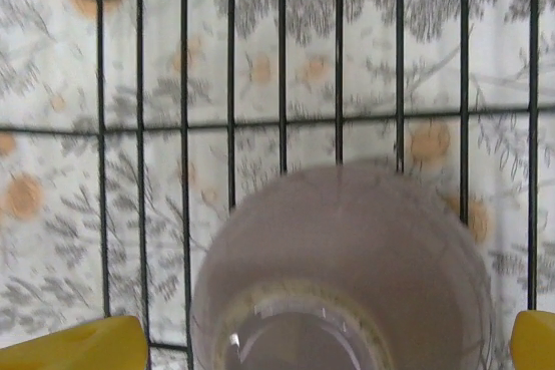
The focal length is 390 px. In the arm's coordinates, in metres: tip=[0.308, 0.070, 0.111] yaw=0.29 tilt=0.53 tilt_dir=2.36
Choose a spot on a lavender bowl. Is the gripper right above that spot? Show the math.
Lavender bowl: pixel (341, 274)
Where the gripper would land: (337, 319)
Offset right in the picture ≈ -0.001 m
Offset up in the picture ≈ 0.011 m
Picture right, in the arm's axes = (cos(yaw), sin(yaw)) = (cos(0.29), sin(0.29)) = (0.958, 0.286)
Picture up, in the arm's axes = (-sin(yaw), cos(yaw)) = (-0.286, 0.958)
Move = offset right * picture right + offset up * picture up = -0.001 * (0.958, 0.286) + 0.011 * (-0.286, 0.958) = (-0.004, 0.010) m
Target = tip + move = (0.308, 0.070) + (-0.004, 0.010) = (0.304, 0.080) m
Length of the move = sqrt((-0.004)^2 + 0.010^2) = 0.011 m
Lined up (within 0.02 m)? 0.011 < 0.02, so yes
